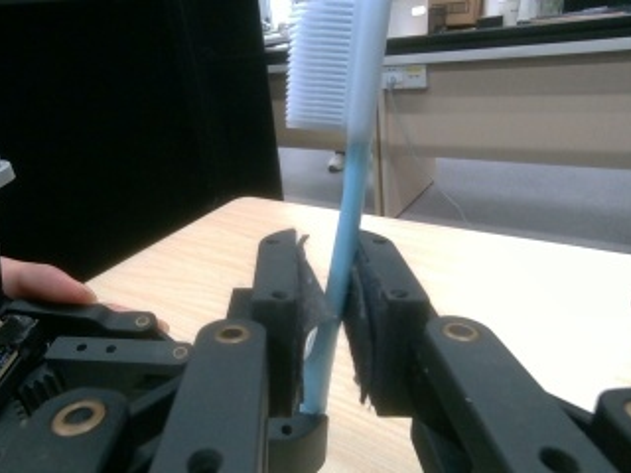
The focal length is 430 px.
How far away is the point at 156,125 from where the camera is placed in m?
1.367

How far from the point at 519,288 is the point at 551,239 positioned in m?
1.345

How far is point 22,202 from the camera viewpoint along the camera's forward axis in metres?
1.095

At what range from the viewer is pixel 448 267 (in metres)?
0.447

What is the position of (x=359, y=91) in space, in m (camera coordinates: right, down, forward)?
(0.008, -0.027, 0.080)

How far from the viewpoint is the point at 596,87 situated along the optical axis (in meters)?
1.245

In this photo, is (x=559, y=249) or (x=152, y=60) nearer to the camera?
(x=559, y=249)

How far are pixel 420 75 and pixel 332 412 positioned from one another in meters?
1.396

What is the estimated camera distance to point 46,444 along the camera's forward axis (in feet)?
0.157

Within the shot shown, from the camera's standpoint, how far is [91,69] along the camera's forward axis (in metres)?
1.173

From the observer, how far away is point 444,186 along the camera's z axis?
209.7 cm

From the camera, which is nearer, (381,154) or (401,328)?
(401,328)

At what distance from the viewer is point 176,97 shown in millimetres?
1402

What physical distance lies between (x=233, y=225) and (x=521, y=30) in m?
0.982

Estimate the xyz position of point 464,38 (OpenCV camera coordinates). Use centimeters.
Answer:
(41.7, -55.8, 123.5)

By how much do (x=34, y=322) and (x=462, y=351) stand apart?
0.137 meters

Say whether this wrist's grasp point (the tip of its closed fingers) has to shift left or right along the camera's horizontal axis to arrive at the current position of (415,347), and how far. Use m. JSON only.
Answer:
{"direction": "right", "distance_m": 0.017}

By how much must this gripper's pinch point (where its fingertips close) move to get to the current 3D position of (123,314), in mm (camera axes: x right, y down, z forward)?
(-71, 22, 40)

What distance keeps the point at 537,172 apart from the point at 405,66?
1.000 meters

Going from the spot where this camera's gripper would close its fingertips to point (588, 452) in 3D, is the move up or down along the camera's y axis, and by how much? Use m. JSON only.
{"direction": "down", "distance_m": 0.018}

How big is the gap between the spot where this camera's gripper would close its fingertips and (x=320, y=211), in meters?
0.493

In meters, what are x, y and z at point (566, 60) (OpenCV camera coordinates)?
(0.703, -0.496, 1.251)

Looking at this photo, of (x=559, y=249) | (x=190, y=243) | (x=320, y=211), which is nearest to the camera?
(x=559, y=249)

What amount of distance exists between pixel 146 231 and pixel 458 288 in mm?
1234

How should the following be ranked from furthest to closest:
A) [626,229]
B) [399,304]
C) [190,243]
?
1. [626,229]
2. [190,243]
3. [399,304]

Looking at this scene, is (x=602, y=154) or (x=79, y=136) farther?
(x=602, y=154)

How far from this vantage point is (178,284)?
476 millimetres
